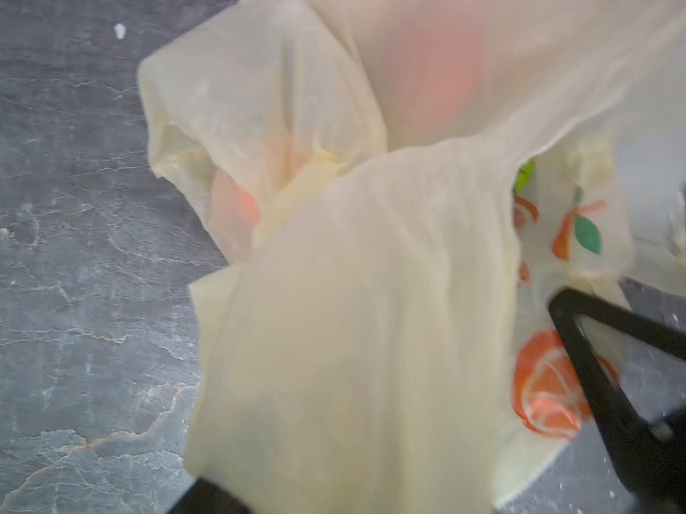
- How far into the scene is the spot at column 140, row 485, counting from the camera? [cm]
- It's roughly 19.6 centimeters from the lens.
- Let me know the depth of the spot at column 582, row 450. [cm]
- 28.8 centimeters.
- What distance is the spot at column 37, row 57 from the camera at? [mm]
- Around 185 millimeters.
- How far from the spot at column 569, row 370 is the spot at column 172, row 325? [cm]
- ~24.0 centimeters
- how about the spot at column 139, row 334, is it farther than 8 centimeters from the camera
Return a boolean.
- True
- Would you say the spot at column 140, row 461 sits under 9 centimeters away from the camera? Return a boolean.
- False
